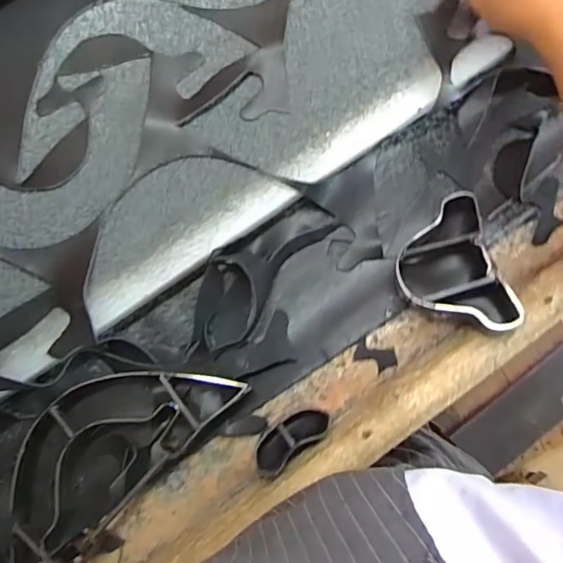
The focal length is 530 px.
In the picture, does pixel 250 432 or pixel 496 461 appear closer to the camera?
pixel 250 432

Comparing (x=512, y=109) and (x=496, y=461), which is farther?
(x=496, y=461)

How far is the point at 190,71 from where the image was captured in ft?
1.60

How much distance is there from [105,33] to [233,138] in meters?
0.15

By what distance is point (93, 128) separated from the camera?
481 mm

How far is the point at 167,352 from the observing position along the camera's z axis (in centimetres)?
49.1

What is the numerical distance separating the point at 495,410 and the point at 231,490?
1087 millimetres

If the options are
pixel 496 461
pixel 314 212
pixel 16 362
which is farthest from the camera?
pixel 496 461

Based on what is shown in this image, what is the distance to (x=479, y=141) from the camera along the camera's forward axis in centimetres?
52.9

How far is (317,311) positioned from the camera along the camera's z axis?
1.660 feet

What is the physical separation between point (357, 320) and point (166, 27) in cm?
32.8

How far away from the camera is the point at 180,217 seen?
481mm

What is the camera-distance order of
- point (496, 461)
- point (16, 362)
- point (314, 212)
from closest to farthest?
point (16, 362)
point (314, 212)
point (496, 461)

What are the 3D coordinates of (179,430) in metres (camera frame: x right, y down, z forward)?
(-0.091, 0.132, 0.469)

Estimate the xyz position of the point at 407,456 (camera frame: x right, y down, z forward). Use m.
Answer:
(0.135, 0.188, 0.566)

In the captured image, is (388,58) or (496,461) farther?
(496,461)

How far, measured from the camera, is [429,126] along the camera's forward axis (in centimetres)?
53.1

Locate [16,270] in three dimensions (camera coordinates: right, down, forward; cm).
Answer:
(-23.7, -0.9, 46.9)

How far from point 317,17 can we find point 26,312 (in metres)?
0.38

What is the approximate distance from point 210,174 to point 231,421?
0.23 metres

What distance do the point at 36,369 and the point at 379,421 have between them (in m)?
0.30

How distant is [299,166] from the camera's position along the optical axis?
19.16 inches

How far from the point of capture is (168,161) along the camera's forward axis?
1.589 ft
